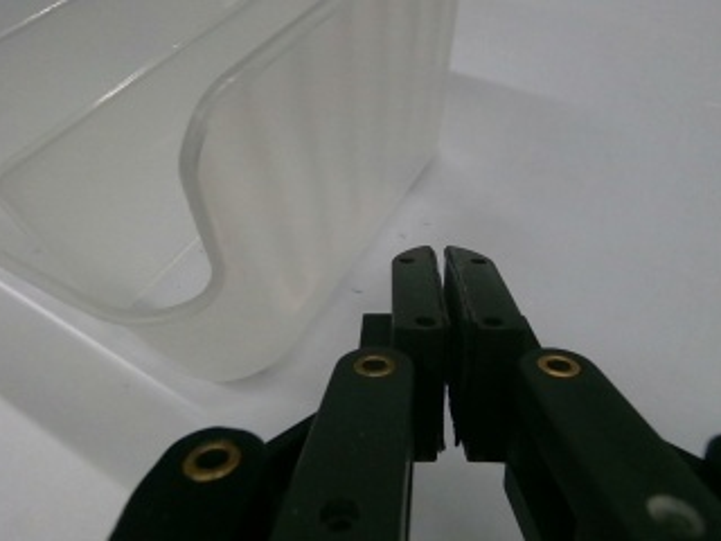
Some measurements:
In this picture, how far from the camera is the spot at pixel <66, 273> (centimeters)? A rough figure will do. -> around 17 centimeters
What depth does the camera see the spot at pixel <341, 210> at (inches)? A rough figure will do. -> around 6 inches
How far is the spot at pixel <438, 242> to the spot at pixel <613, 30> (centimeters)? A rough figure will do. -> around 16 centimeters
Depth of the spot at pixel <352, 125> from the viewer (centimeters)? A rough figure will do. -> around 13 centimeters
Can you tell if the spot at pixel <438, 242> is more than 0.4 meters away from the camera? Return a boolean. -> false
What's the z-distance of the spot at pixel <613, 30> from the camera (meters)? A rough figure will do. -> around 0.24 meters
